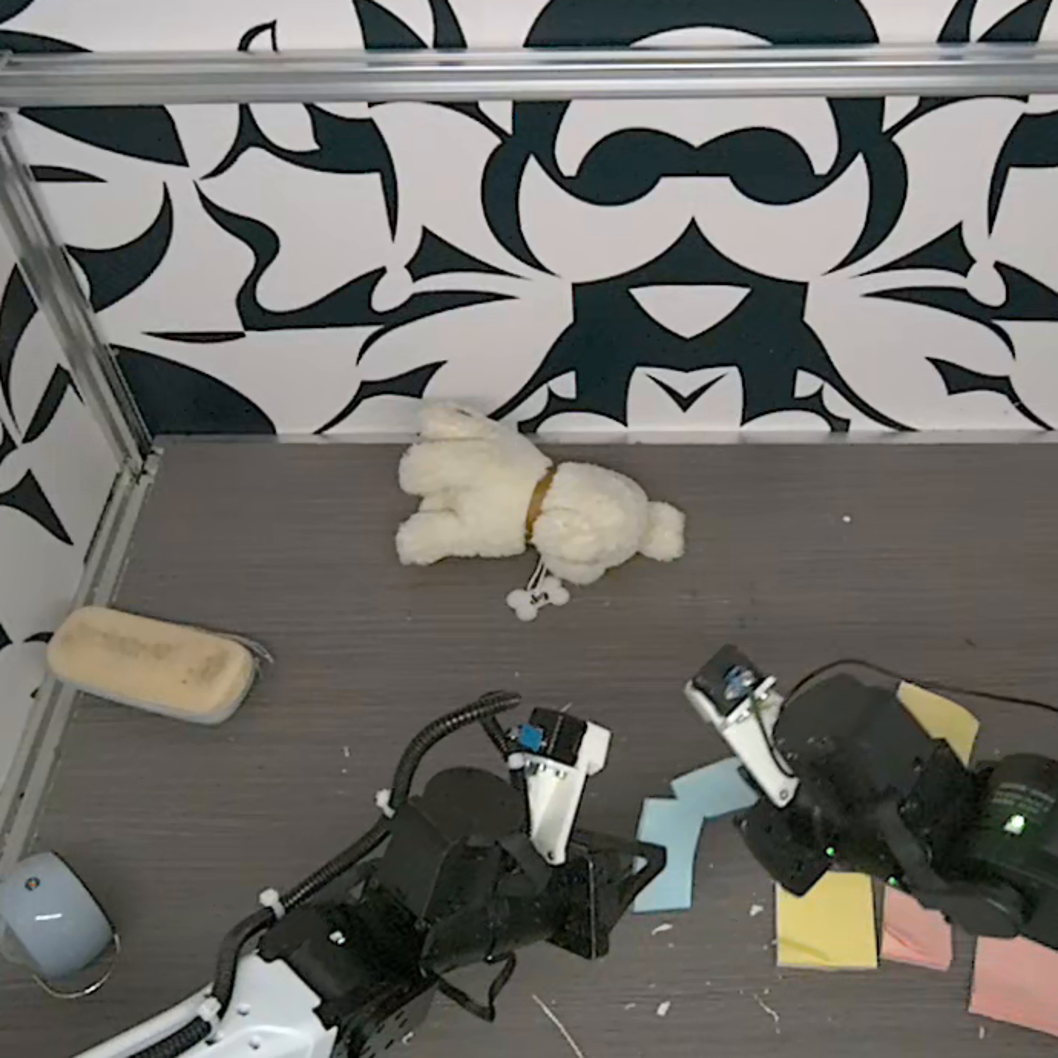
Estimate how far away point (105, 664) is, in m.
1.003
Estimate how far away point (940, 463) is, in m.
1.230
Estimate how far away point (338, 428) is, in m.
1.244
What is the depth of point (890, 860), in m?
0.568
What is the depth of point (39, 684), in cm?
108.9
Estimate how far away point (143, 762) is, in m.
0.994
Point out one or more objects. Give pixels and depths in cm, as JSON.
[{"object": "cream plush teddy bear", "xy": [469, 479], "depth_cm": 105.4}, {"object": "beige oval sponge", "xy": [131, 658], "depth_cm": 99.7}]
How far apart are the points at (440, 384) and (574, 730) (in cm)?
57.8
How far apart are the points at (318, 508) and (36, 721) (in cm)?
34.1
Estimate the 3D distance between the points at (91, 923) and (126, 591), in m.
0.378
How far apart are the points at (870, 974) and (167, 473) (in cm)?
83.9
